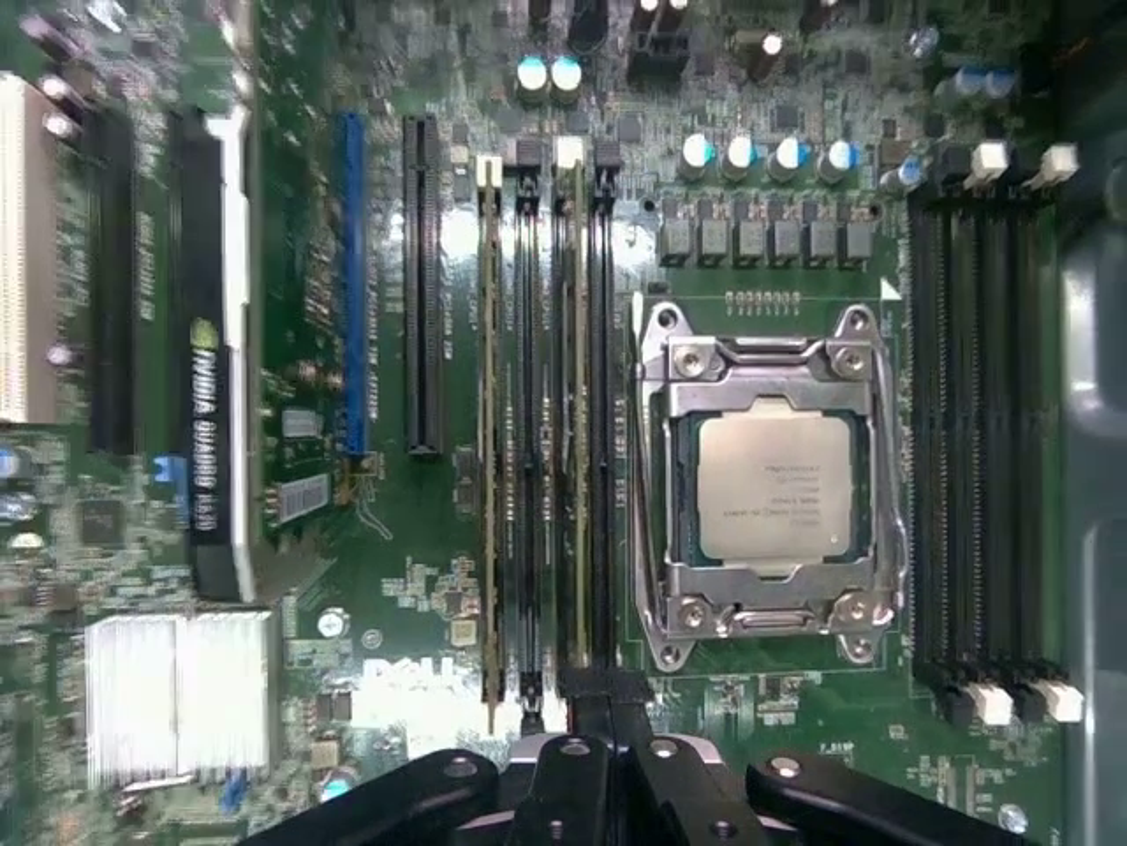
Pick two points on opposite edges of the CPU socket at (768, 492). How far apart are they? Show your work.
Physical size ≈ 8.3 cm
Endpoints: (768, 337), (768, 635)
Size in pixels = 635 − 337 = 298 px
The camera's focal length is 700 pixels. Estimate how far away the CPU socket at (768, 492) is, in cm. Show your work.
Depth = focal length × physical size / size in pixels = 700 × 8.3 / 298 = 19.5 cm
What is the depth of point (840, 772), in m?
0.102
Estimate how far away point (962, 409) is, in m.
0.201
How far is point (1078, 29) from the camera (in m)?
0.197
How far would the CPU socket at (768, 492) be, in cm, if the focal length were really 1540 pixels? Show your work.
Depth = focal length × physical size / size in pixels = 1540 × 8.3 / 298 = 42.9 cm
